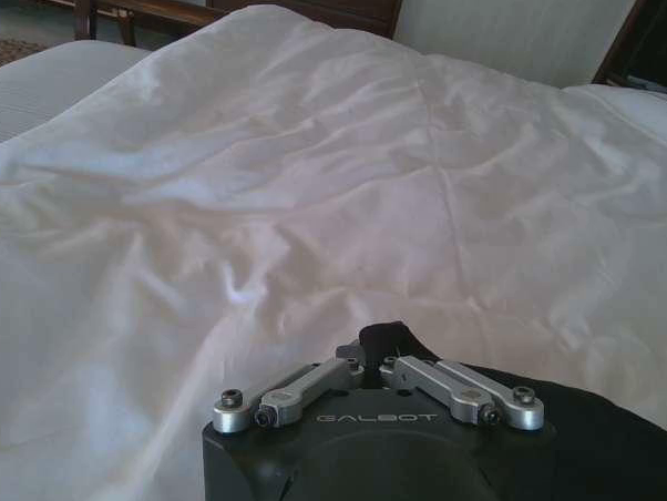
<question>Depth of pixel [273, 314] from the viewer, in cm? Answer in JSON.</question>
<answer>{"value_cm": 32.1}</answer>
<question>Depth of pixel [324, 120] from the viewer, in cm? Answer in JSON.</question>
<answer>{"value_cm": 67.1}</answer>
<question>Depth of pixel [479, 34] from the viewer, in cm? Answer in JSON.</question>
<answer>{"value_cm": 294.2}</answer>
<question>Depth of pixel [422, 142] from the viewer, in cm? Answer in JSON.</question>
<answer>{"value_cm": 65.8}</answer>
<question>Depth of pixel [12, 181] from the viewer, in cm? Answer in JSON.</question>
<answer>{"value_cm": 38.0}</answer>
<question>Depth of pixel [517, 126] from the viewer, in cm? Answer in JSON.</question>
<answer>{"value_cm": 85.6}</answer>
